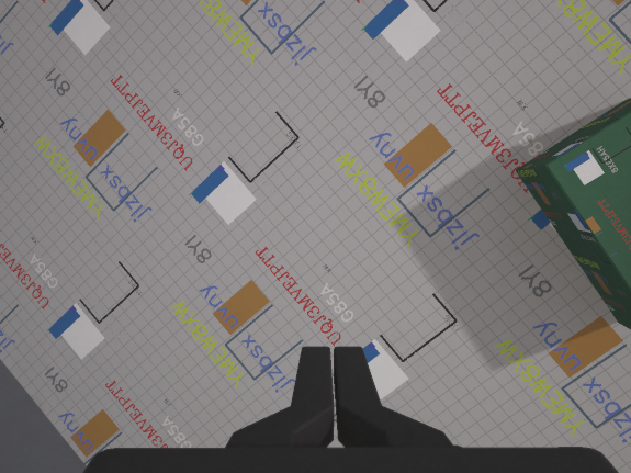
### Which of the box located at x=616, y=207 and the point at x=32, y=415 is at the front, depth-wise?
the box located at x=616, y=207

### Work out how far the point at x=567, y=102 is from the camera's viewpoint.
0.256 m

### In this image, which is closer: the point at x=92, y=142 or the point at x=465, y=1?
the point at x=465, y=1

### please estimate depth for the point at x=246, y=177
0.296 m

### The point at x=361, y=222 is how far from the camera?
0.285 m

### How far off is the point at x=465, y=1 from the box located at x=616, y=207?
0.153 m

### What depth does the camera see the point at x=303, y=227 at?
0.293 m

